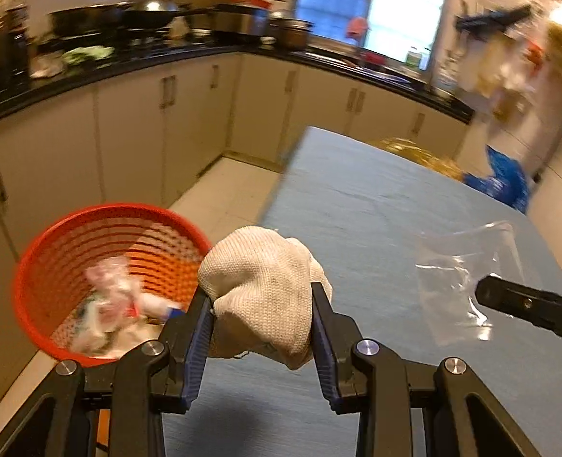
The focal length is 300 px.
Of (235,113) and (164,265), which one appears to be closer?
(164,265)

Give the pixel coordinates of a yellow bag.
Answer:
[417,156]

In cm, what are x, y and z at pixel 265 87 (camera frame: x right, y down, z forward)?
(-8.6, -83.9, 162.8)

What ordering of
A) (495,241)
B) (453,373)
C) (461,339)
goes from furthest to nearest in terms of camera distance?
(495,241)
(461,339)
(453,373)

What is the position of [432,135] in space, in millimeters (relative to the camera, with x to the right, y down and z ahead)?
(906, -534, 1537)

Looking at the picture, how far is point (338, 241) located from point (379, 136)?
1480 millimetres

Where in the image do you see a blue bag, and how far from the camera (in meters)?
(504,183), 0.827 meters

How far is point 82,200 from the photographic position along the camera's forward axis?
2.509 feet

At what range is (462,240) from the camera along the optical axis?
0.438 meters

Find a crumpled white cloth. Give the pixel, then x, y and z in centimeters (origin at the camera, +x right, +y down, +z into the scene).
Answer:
(263, 284), at (-0.6, 1.9, 9.8)

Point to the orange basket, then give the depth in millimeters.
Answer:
(79,245), 291 millimeters

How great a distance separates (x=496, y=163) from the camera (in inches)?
37.66

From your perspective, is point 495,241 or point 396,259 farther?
point 495,241

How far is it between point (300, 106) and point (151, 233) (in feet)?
5.039

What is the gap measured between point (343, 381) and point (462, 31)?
2.251 m

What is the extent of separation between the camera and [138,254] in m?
0.339

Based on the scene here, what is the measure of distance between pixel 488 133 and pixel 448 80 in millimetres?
684

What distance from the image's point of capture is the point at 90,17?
2.063 feet

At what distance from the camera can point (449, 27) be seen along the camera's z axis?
1514 millimetres

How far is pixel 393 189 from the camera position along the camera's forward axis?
51.3 centimetres

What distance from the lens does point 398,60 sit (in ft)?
6.102

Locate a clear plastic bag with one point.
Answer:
(461, 274)

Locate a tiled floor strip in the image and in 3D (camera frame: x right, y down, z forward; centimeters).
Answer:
[224,192], at (-32.1, -20.3, 166.3)
